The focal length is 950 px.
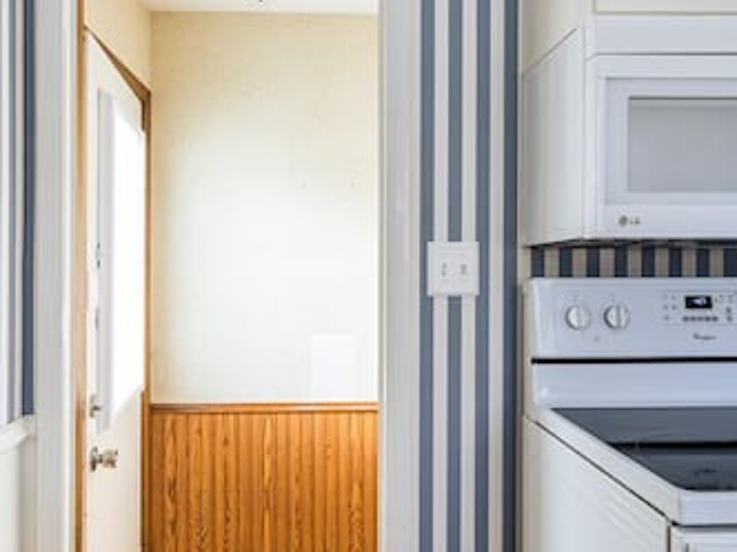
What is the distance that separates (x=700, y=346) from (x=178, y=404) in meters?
2.30

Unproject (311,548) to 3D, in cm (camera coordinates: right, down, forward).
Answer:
(-21, 104, 365)

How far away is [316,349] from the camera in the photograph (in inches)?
148

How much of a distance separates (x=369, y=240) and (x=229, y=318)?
63 cm

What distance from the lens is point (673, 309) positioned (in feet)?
6.49

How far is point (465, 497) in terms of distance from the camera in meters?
2.13

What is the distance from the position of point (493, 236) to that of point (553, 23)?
0.49m

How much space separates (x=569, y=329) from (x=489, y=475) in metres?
0.39

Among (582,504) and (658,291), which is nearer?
(582,504)

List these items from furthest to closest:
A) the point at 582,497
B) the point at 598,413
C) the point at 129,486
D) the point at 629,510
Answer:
1. the point at 129,486
2. the point at 598,413
3. the point at 582,497
4. the point at 629,510

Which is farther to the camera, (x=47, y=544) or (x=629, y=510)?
(x=47, y=544)

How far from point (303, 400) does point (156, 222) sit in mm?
891

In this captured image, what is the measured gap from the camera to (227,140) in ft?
12.4

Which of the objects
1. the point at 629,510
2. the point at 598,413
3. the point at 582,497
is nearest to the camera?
the point at 629,510

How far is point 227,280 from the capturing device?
3.78m

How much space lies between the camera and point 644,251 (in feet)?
6.82

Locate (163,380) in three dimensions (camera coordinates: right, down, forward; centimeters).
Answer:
(-79, 41, 376)

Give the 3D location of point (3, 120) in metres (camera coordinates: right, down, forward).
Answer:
(-0.73, -0.31, 1.97)

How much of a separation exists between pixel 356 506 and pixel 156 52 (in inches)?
75.5

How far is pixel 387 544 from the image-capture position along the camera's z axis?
7.00 ft

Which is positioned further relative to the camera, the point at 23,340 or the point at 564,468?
the point at 23,340

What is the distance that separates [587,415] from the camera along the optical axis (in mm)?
1847

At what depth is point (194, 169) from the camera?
3762 mm
